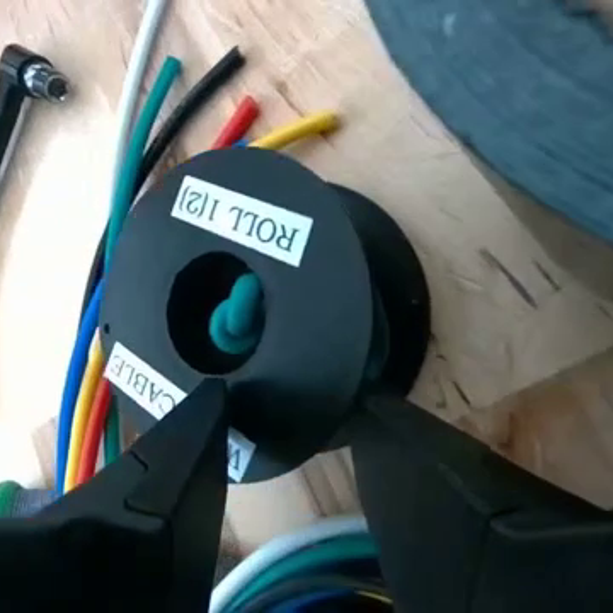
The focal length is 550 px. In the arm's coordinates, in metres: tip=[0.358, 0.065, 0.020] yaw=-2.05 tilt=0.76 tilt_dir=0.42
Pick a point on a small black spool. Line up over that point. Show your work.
Small black spool: at (341, 348)
Where the gripper would land: (295, 396)
Error right in the picture ≈ 0.016 m
Error up in the picture ≈ 0.009 m
Picture right, in the arm's axes = (cos(yaw), sin(yaw)) = (cos(-2.05), sin(-2.05)) = (-0.461, -0.887)
Picture up, in the arm's axes = (-sin(yaw), cos(yaw)) = (0.887, -0.461)
Move = error right · picture right + error up · picture up = 0.016 · (-0.461, -0.887) + 0.009 · (0.887, -0.461) = (0.001, -0.018) m
New position = tip + move = (0.358, 0.065) + (0.001, -0.018) = (0.359, 0.047) m
Length of the move = √(0.001² + (-0.018)²) = 0.018 m
Already lined up (within 0.02 m)? 0.018 < 0.02, so yes
